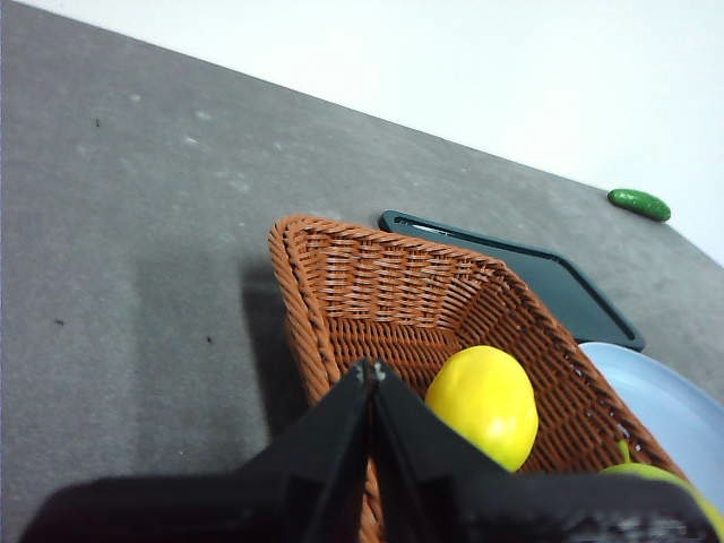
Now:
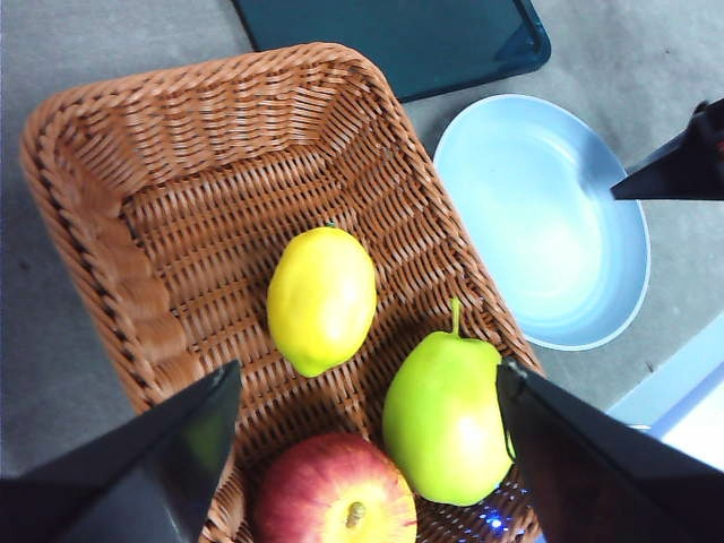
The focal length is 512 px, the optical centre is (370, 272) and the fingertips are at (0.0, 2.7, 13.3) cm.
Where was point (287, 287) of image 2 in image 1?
[456, 375]
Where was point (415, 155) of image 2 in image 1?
[558, 329]
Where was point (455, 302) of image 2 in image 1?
[623, 445]
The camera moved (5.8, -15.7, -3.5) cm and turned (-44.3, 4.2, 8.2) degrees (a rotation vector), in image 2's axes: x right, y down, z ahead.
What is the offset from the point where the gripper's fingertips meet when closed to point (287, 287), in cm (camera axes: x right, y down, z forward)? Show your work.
Same point in image 1: (456, 375)
Lens distortion: small
With the camera's turn undone = (456, 375) rotated by (44.3, -4.2, -8.2) degrees = (411, -71)
Disparity in y = -71 - 287 = -358 px
Pixels from centre = -71 - 272 = -343 px
Depth = (focal length × move down - pixels from centre × move ahead) / disparity = (512 × (-15.7) - (-343) × (-3.5)) / (-358) = (-8038.4 - 1200.5) / (-358) = -9238.9 / (-358) = 25.8 cm
Right of the camera = (x - centre x) × depth / focal length = (287 - 370) × 25.8 / 512 = -4.2 cm
Down from the camera = (y - centre y) × depth / focal length = (287 - 272) × 25.8 / 512 = 0.8 cm
From the fingertips = (right, down, depth) - fingertips = (-4.2, 0.8, 25.8) - (0.0, 2.7, 13.3) = (-4.2, -1.9, 12.5) cm
Between the fingers? no
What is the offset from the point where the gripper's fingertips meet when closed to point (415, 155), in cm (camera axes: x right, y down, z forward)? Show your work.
Same point in image 1: (558, 329)
Lens distortion: small
With the camera's turn undone = (558, 329) rotated by (44.3, -4.2, -8.2) degrees = (534, -158)
Disparity in y = -158 - 155 = -313 px
Pixels from centre = -158 - 272 = -430 px
Depth = (focal length × move down - pixels from centre × move ahead) / disparity = (512 × (-15.7) - (-430) × (-3.5)) / (-313) = (-8038.4 - 1505) / (-313) = -9543.4 / (-313) = 30.5 cm
Right of the camera = (x - centre x) × depth / focal length = (415 - 370) × 30.5 / 512 = 2.7 cm
Down from the camera = (y - centre y) × depth / focal length = (155 - 272) × 30.5 / 512 = -7.0 cm
From the fingertips = (right, down, depth) - fingertips = (2.7, -7.0, 30.5) - (0.0, 2.7, 13.3) = (2.7, -9.7, 17.2) cm
Between the fingers? no
